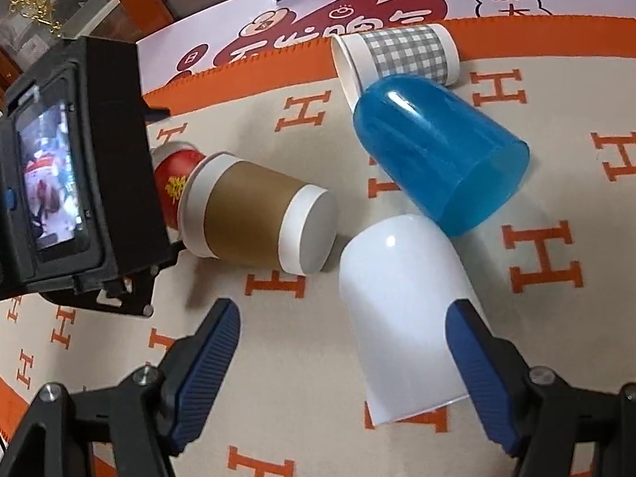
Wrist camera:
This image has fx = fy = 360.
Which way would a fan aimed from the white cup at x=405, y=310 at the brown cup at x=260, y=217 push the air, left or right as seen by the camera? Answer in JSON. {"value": "left"}
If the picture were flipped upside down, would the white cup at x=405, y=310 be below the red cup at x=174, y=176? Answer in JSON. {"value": "no"}
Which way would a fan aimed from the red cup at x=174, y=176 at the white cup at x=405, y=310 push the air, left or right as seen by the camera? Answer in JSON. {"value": "right"}
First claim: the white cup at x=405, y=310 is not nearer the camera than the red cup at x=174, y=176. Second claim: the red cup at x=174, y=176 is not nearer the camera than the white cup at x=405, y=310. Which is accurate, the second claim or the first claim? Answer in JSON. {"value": "the second claim"}
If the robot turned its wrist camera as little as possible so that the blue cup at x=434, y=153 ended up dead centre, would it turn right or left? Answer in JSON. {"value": "right"}
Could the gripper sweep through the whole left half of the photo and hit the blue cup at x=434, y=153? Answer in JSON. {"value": "no"}
